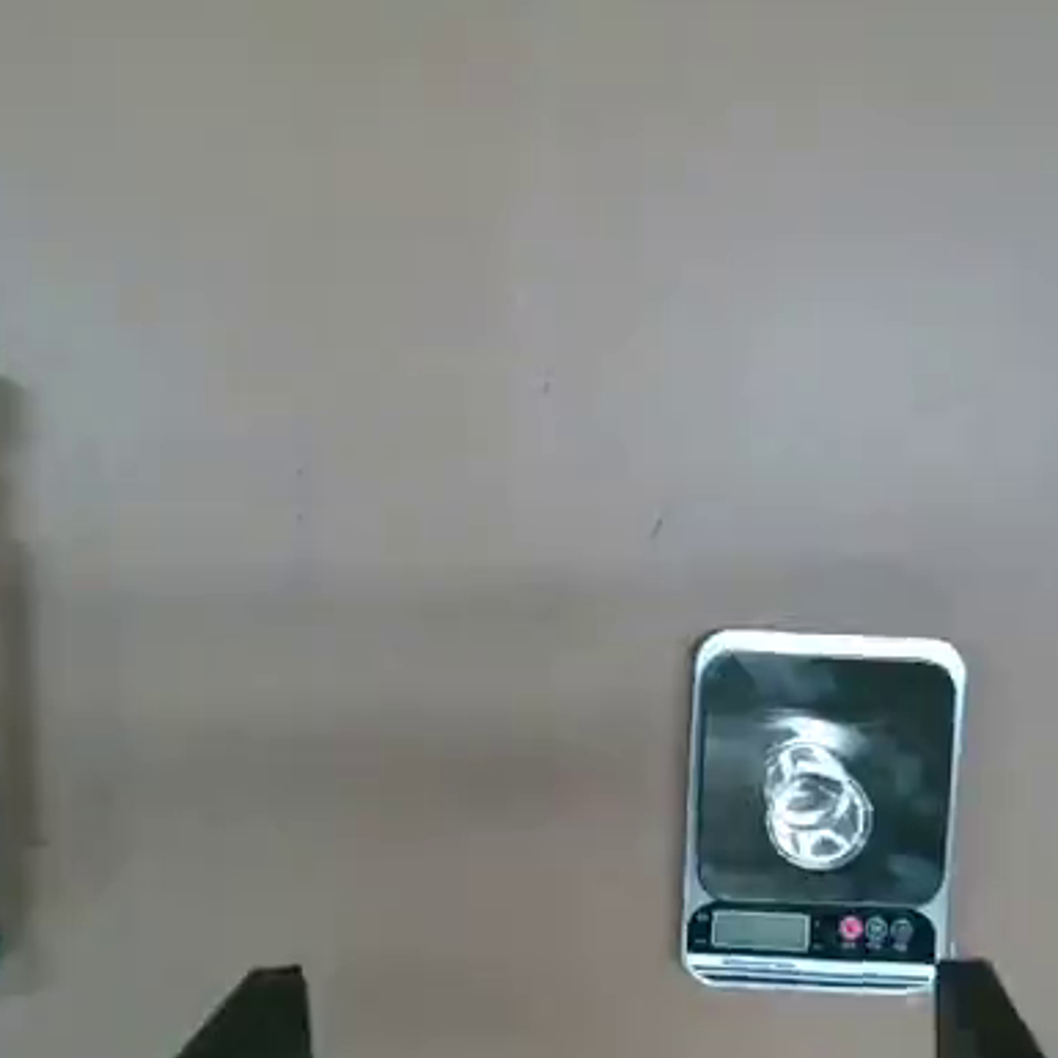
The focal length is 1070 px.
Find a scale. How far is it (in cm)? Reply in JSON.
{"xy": [825, 754], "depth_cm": 57.6}
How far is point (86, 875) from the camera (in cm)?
60.6
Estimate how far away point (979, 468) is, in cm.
58.1
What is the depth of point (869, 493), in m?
0.58
